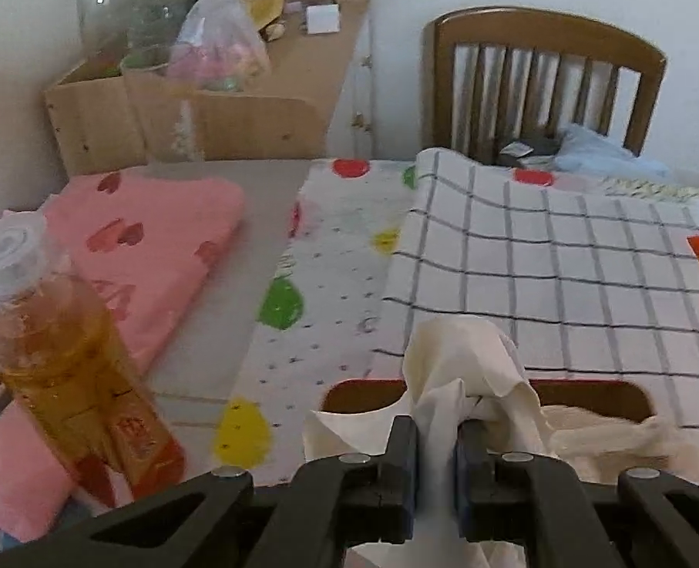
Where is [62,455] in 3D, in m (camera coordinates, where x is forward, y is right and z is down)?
(0.266, -0.152, 0.087)

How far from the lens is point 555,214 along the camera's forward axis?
513mm

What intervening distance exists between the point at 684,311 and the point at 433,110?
0.832m

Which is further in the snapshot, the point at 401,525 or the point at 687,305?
the point at 687,305

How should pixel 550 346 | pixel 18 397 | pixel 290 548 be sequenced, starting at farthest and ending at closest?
pixel 550 346
pixel 18 397
pixel 290 548

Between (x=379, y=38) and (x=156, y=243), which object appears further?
(x=379, y=38)

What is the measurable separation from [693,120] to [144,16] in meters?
1.156

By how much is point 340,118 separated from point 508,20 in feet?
1.593

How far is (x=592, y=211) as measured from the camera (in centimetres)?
51.7

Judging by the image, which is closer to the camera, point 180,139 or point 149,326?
point 149,326

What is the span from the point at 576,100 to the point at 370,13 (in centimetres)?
44.9

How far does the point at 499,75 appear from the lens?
3.573 ft

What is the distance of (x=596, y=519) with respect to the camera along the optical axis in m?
0.074

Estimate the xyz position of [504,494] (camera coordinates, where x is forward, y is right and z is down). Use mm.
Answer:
(94, 26, 37)

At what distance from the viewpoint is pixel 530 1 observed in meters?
1.016

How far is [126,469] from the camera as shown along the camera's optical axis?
282mm

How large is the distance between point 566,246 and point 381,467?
418mm

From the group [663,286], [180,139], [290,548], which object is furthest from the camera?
[180,139]

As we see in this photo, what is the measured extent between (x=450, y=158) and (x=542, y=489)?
471 millimetres

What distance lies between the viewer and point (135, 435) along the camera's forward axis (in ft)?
0.933

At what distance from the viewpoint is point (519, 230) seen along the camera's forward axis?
1.627 feet

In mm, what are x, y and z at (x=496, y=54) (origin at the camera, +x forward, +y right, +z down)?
(1069, 283, -463)

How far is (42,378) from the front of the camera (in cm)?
23.2
